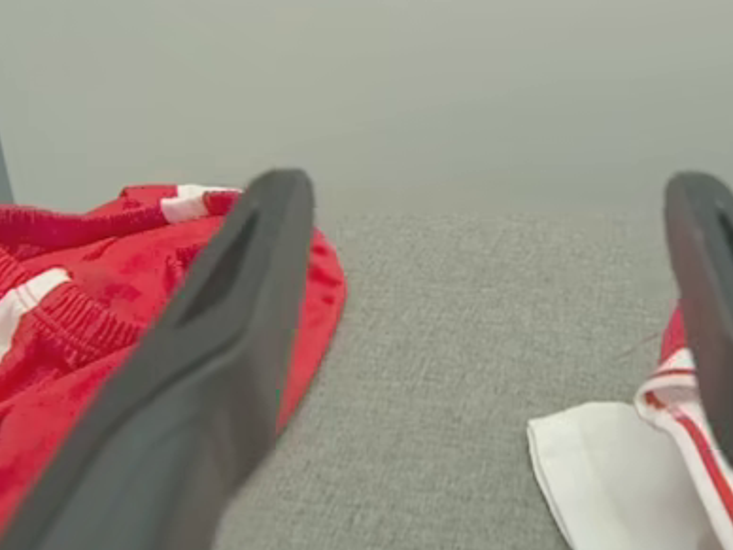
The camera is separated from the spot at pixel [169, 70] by 32.8 in.
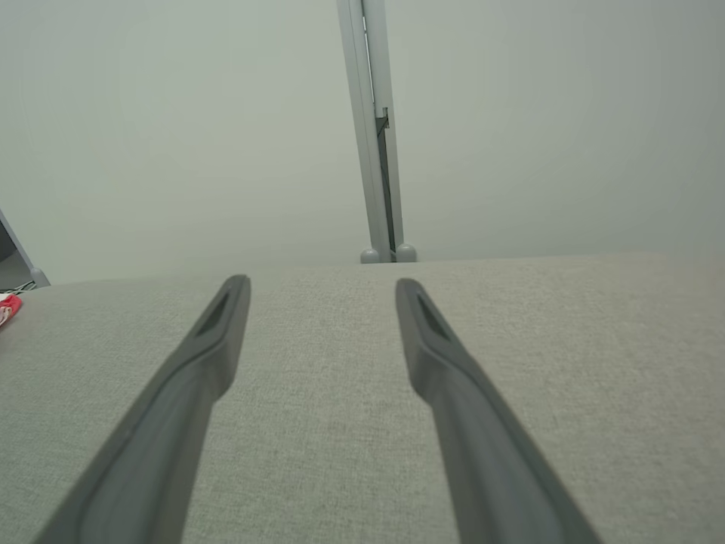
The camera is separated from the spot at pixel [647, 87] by 21.2 in.
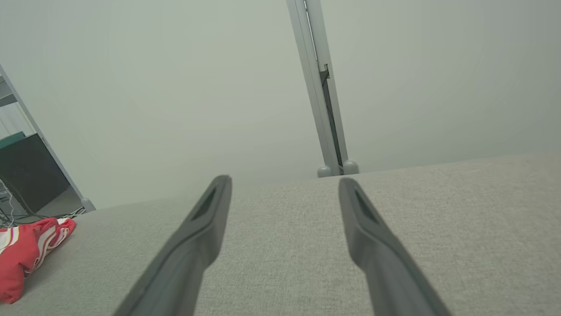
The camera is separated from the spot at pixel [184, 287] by 2.6 in.
